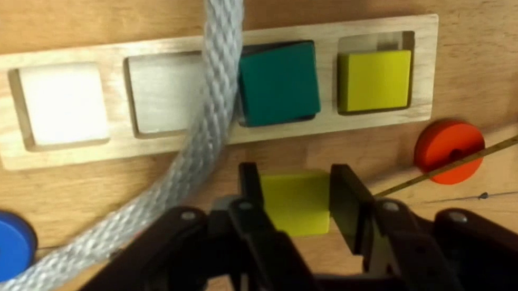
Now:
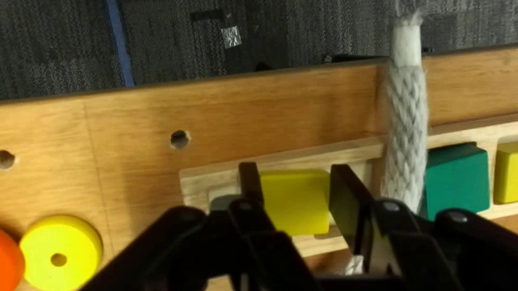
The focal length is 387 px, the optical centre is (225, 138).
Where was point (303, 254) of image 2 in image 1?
[124, 153]
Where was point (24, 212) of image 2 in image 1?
out of view
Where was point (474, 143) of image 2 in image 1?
[311, 42]
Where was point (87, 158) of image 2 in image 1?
out of view
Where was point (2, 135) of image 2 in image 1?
out of view
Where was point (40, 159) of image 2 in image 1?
out of view
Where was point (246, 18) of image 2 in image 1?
out of view
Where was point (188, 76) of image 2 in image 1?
hidden
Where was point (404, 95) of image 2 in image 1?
out of view
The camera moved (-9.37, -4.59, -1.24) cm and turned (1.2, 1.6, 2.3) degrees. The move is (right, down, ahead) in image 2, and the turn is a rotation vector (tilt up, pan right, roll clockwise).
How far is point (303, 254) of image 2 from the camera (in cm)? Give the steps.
Match in image 1: (124, 153)
Lens distortion: small
Corrected for the turn = (124, 153) rotated by (-1.2, -1.6, -2.3) degrees = (113, 166)
Disparity in x = 113 - 303 = -190 px
Pixels from centre = 113 - 225 = -112 px
Depth = (focal length × move right - pixels from centre × move ahead) / disparity = (387 × (-9.37) - (-112) × (-1.24)) / (-190) = (-3626.19 - 138.88) / (-190) = -3765.07 / (-190) = 19.8 cm
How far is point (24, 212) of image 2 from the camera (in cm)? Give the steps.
Match in image 1: out of view, so can't triangulate
Estimated depth ≈ 18.2 cm
